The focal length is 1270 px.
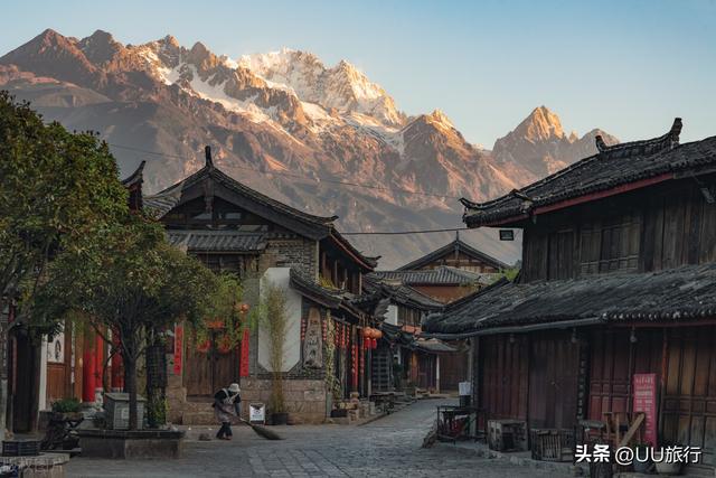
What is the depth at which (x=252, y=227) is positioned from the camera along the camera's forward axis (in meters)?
44.4

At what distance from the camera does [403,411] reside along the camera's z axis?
56719 millimetres

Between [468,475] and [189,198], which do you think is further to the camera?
[189,198]

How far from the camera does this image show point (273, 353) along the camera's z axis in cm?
4306

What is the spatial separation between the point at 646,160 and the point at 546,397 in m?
5.75

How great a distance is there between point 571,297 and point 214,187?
20237 mm

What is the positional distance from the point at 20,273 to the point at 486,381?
1529cm

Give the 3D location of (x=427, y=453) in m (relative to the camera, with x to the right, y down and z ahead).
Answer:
(1.65, 5.07, 29.88)

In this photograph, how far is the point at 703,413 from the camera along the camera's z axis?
22.1 meters

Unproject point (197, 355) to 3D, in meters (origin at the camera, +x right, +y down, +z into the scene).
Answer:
(-5.56, 4.03, 43.81)

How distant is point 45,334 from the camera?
94.7 ft

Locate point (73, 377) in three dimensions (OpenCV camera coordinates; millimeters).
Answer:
(-8249, 4019, 36656)

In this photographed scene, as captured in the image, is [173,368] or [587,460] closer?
[587,460]

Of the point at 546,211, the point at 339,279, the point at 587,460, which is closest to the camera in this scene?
the point at 587,460

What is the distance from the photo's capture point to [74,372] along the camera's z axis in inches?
1449

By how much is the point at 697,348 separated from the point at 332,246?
87.3 ft

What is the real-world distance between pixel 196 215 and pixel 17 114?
25.8m

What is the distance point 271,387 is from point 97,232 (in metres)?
21.9

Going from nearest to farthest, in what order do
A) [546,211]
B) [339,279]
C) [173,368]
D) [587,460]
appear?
[587,460], [546,211], [173,368], [339,279]

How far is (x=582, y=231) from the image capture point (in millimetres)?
29578

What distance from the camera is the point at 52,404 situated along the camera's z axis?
33.2 metres

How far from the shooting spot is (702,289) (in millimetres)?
21750

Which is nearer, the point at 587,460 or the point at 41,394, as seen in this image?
the point at 587,460
